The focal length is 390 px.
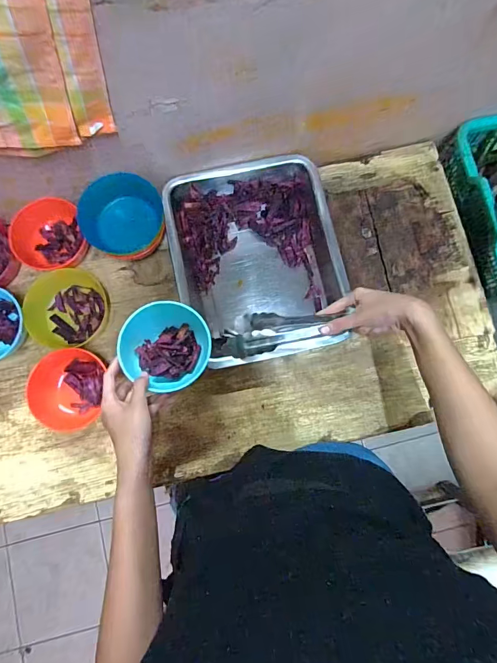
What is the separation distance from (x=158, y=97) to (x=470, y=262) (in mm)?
508

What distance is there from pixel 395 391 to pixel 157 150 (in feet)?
1.583

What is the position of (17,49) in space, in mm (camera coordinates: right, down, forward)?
(-199, -244, 330)

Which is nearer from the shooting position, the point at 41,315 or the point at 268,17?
the point at 268,17

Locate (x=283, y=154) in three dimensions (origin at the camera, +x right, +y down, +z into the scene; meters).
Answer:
(0.054, -0.274, 0.601)

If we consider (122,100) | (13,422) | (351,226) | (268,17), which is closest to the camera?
(268,17)

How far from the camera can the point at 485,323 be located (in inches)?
23.66

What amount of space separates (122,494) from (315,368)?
1.043 ft

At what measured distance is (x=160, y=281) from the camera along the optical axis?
595mm

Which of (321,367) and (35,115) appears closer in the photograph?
(35,115)

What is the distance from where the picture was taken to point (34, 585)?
1.170 meters

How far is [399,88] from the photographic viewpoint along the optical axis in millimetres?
527

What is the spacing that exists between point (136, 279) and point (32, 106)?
0.259 meters

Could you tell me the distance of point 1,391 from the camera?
22.10 inches

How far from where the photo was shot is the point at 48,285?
0.566 m

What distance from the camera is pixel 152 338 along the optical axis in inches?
20.55

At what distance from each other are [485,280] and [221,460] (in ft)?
1.703

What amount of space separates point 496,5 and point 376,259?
1.028 ft

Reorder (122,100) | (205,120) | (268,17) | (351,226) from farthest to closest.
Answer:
(351,226) → (205,120) → (122,100) → (268,17)

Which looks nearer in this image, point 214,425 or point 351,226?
point 214,425

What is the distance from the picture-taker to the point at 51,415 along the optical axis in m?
0.539

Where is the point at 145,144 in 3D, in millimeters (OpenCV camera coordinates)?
(-133, -242, 497)

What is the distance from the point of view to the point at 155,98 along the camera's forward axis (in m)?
0.437
